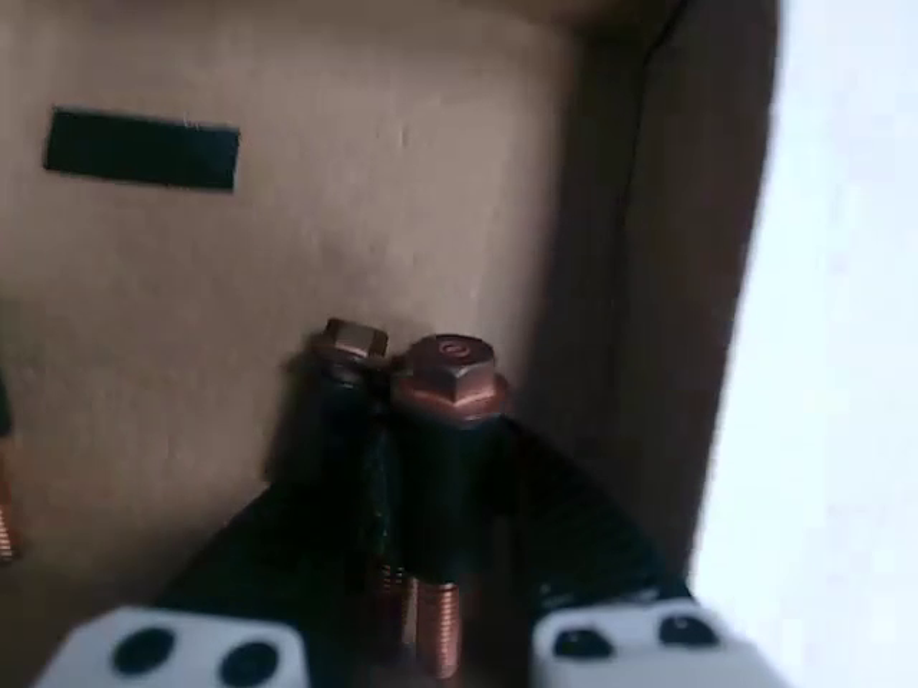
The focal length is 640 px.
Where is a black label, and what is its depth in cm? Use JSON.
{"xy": [141, 148], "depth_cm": 17.2}
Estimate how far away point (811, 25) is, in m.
0.187
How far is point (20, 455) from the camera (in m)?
0.163
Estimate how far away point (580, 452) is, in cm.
16.6
